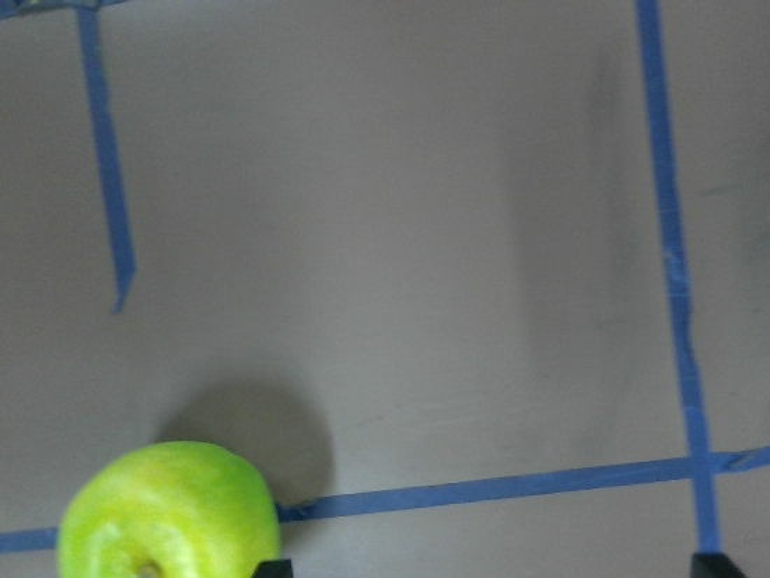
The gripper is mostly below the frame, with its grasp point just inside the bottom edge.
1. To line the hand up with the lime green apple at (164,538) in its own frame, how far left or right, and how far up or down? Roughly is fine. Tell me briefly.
It's 12 centimetres to the left and 3 centimetres down.
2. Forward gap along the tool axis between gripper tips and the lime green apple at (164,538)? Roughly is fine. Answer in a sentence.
Projected onto the approach axis, the distance from the fingertips to the lime green apple at (164,538) comes to 8 centimetres.
